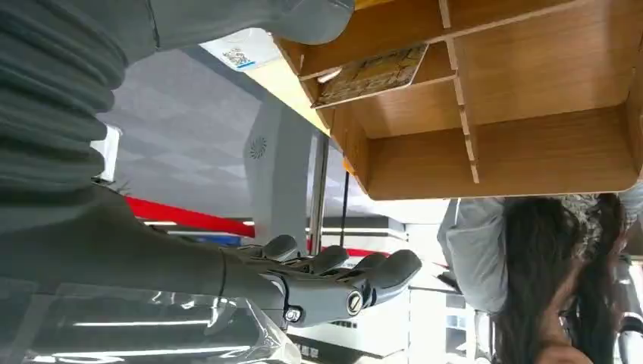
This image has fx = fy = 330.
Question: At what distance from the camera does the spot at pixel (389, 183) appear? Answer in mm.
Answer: 297 mm.

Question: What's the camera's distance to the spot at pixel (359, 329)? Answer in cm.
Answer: 455.4 cm.

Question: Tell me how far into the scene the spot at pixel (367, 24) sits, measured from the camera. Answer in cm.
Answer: 20.2 cm.

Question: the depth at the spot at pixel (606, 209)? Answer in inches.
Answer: 28.2 in.

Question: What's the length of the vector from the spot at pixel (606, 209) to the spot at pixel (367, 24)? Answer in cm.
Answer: 80.4 cm.

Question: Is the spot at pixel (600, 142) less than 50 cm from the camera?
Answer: Yes.

